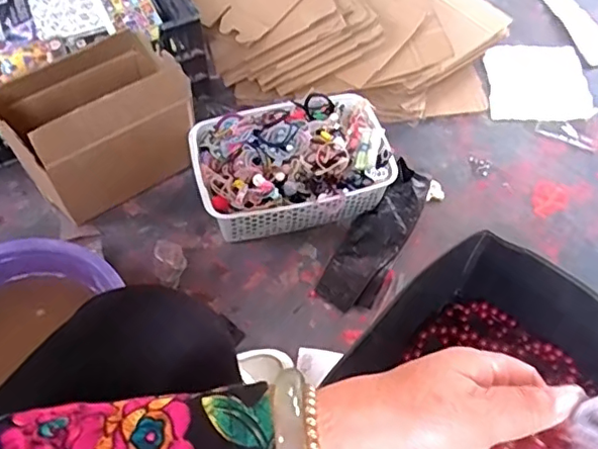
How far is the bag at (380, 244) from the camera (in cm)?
91.0
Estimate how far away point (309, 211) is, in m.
0.851
